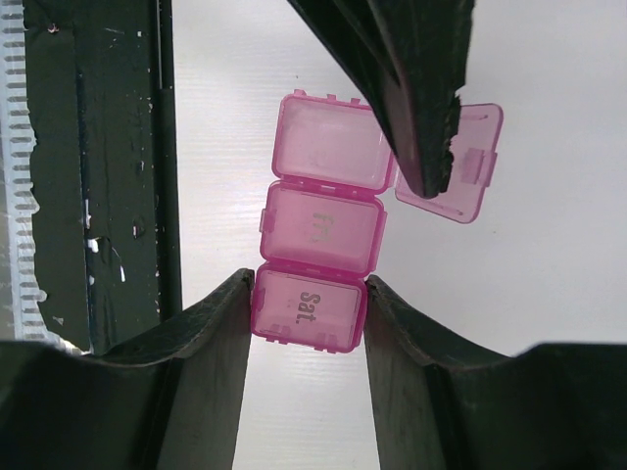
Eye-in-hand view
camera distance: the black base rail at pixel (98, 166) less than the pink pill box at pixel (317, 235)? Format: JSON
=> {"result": false}
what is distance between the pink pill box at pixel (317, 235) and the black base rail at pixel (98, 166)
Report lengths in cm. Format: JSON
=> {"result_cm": 26.5}
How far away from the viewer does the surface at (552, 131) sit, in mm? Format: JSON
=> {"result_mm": 300}
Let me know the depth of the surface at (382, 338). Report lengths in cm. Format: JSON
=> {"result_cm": 10.0}
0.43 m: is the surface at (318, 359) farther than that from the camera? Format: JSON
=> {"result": false}
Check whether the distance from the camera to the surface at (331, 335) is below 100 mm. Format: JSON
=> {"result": false}
